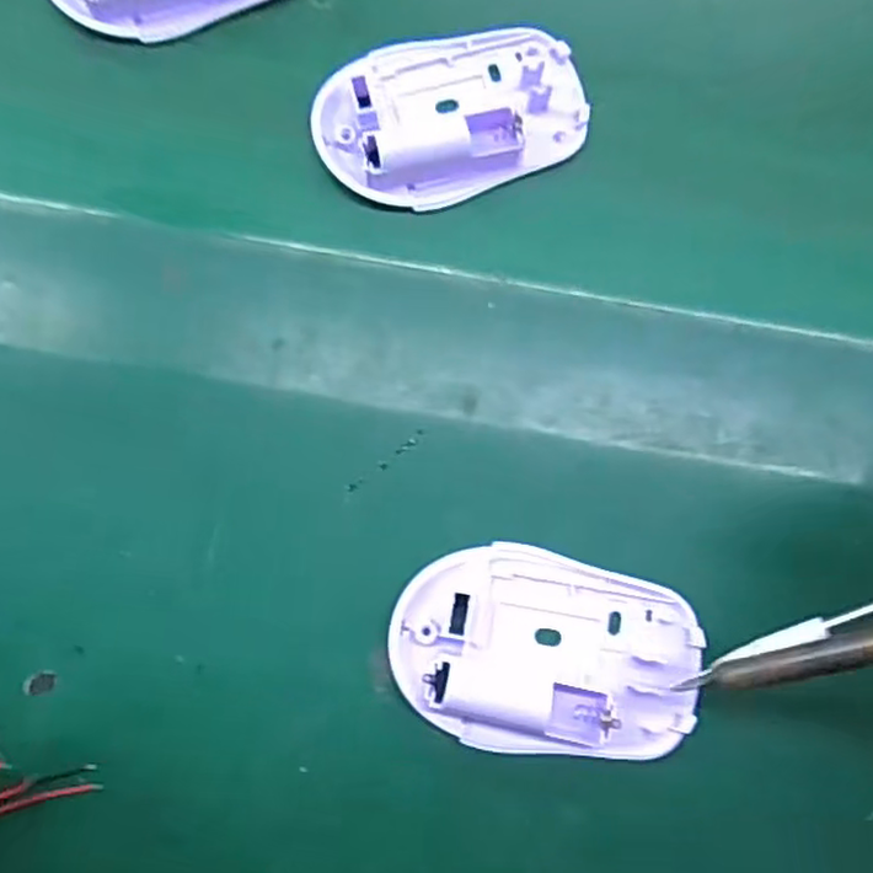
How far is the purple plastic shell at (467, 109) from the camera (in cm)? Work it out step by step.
Opposite edges: (318, 156), (575, 65)
Actual span ≈ 9.7 cm
Apparent span = sqrt((575 - 318)^2 + (156 - 65)^2) = 273 px
Focal length ≈ 800 px
Distance = focal length * actual span / apparent span = 800 * 9.7 / 273 = 28.4 cm
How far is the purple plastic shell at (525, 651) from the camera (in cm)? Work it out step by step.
Opposite edges: (385, 647), (705, 647)
Actual span ≈ 10.2 cm
Apparent span = 705 - 385 = 320 px
Distance = focal length * actual span / apparent span = 800 * 10.2 / 320 = 25.5 cm
